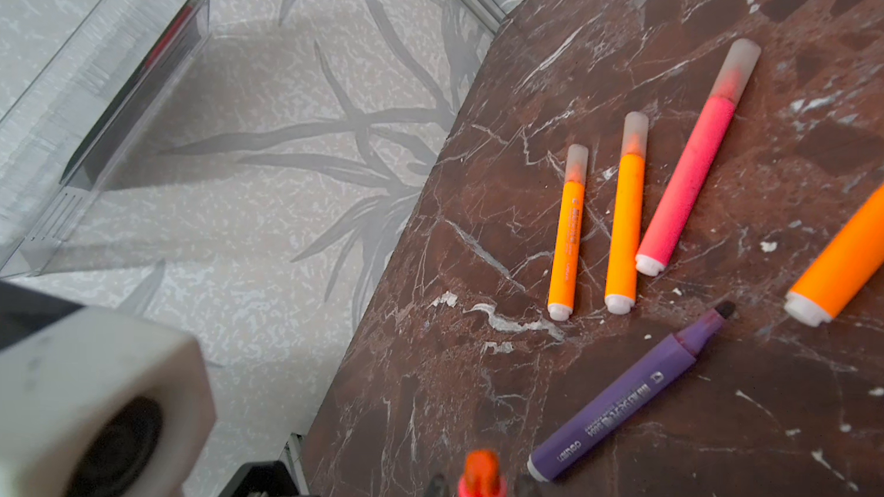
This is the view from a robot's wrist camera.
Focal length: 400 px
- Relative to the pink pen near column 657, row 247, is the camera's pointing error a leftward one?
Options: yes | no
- yes
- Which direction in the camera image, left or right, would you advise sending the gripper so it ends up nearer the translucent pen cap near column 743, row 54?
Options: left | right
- right
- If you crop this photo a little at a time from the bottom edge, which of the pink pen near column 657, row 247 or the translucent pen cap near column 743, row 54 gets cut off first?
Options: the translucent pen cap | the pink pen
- the pink pen
